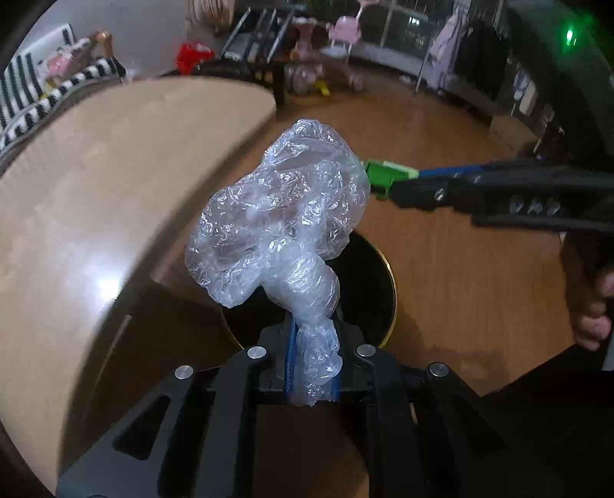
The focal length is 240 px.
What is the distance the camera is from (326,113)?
115.6cm

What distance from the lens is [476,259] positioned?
722mm

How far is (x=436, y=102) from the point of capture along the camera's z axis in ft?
6.15

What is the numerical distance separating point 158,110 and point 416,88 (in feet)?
8.82

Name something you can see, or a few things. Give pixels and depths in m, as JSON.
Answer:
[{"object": "crumpled plastic bag", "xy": [276, 218], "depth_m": 0.102}]

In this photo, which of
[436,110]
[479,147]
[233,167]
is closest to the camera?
[233,167]

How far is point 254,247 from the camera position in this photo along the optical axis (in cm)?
9.8

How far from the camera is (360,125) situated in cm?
113.0

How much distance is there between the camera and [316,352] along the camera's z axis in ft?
0.27

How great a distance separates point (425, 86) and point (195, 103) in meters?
2.98

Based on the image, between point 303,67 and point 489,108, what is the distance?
2547 mm

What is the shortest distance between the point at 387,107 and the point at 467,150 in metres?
0.65

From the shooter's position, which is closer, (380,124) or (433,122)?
(380,124)

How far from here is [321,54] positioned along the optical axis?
1.13 meters

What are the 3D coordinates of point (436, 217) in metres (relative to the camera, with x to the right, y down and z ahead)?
(0.488, -0.122, 0.806)

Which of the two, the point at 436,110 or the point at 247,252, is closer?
the point at 247,252

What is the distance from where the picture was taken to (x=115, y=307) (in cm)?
8.0

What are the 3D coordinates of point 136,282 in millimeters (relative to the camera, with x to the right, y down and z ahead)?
(-84, 16, 92)
